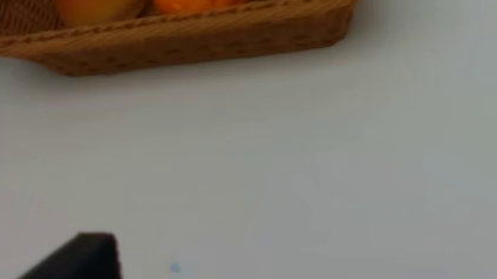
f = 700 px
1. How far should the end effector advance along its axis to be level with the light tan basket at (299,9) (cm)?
35.8 centimetres
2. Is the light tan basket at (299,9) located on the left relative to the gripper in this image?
yes
